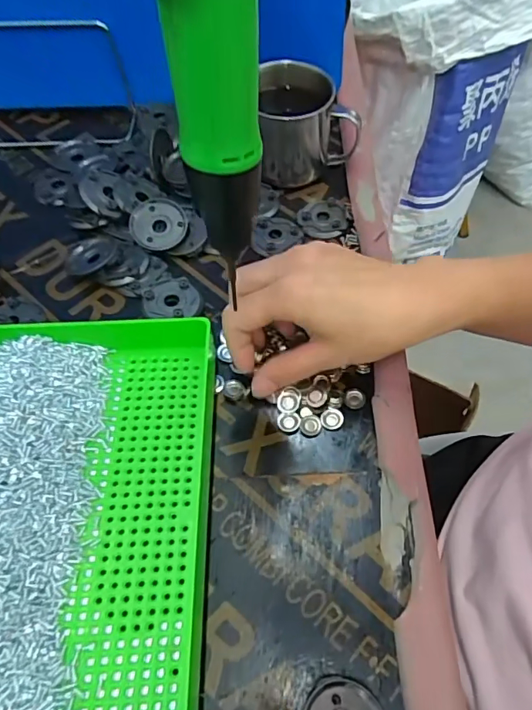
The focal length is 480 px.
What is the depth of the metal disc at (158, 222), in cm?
37.4
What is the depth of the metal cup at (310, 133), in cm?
40.0
